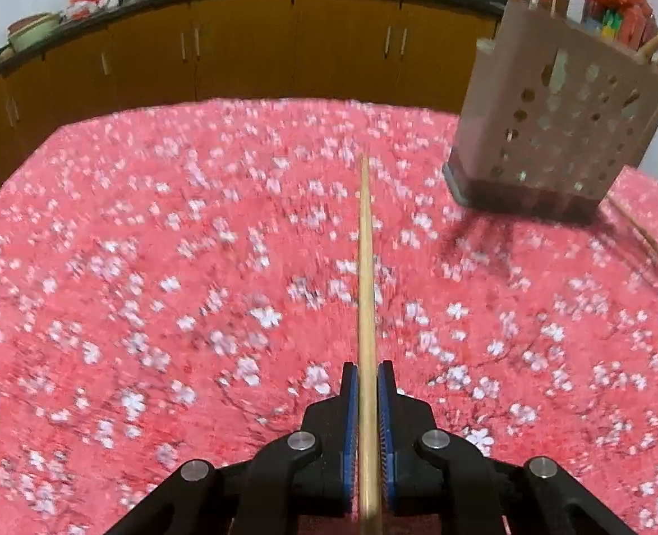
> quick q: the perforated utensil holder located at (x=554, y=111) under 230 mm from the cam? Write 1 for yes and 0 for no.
1
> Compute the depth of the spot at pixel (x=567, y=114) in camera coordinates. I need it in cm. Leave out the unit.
15.9
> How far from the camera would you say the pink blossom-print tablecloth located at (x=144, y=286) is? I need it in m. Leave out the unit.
0.165
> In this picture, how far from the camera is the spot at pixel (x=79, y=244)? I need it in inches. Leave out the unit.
7.3
